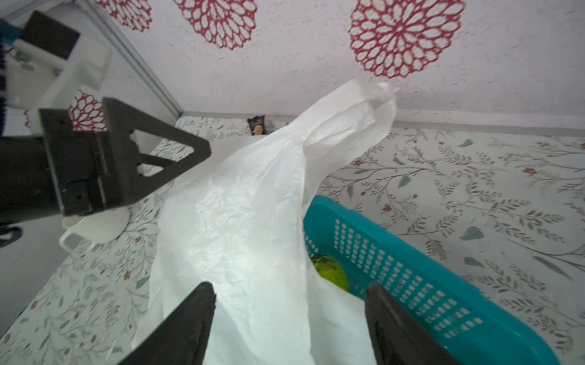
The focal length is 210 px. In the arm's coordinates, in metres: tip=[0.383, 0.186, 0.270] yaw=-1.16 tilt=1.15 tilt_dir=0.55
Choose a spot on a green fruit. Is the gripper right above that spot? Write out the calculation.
Green fruit: pixel (331, 271)
Going straight down, the gripper lands at: (344, 335)
Error right in the image ~ -0.001 m
Error up in the image ~ 0.061 m
Image right, in the arm's axes = (cos(yaw), sin(yaw)) = (cos(-1.16), sin(-1.16)) = (0.399, -0.917)
Image up, in the arm's axes = (-sin(yaw), cos(yaw)) = (0.917, 0.399)
Move = error right * image right + error up * image up = -0.001 * (0.399, -0.917) + 0.061 * (0.917, 0.399) = (0.056, 0.025) m
Goal = tip + move = (0.383, 0.186) + (0.056, 0.025) = (0.439, 0.211) m
Length of the move = sqrt(0.056**2 + 0.025**2) = 0.061 m
Lined up (within 0.02 m)? 0.061 >= 0.02, so no
